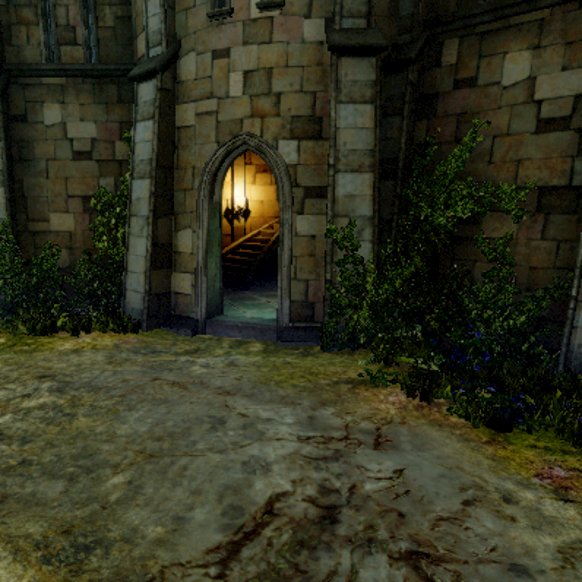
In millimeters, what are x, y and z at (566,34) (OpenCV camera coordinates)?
(4217, -3960, 8136)

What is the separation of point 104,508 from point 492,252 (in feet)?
24.6

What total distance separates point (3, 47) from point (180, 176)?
5.59 m

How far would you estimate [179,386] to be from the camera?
6.57 meters

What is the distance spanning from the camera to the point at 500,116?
8.69 metres

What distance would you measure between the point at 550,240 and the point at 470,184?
5.29 ft

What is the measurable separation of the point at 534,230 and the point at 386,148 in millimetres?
2956

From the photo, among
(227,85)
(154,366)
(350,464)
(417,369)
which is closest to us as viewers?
(350,464)

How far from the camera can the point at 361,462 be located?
476 cm

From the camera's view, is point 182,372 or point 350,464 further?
point 182,372

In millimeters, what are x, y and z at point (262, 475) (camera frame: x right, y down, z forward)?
(-289, 1792, 4406)

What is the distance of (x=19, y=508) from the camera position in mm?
3612

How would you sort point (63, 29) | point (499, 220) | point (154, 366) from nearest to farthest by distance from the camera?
point (154, 366), point (499, 220), point (63, 29)

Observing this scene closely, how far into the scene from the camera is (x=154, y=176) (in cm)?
953

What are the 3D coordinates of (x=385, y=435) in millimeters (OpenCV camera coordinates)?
(1044, 1652, 5389)

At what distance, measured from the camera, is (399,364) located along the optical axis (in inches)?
311

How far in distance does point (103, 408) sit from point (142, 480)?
185 cm

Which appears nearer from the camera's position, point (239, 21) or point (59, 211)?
point (239, 21)

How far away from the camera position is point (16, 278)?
10.6m

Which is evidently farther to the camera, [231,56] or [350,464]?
[231,56]

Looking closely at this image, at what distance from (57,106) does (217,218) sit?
5.09m

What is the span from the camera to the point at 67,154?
36.6ft

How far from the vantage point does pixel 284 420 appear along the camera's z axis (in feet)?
18.5
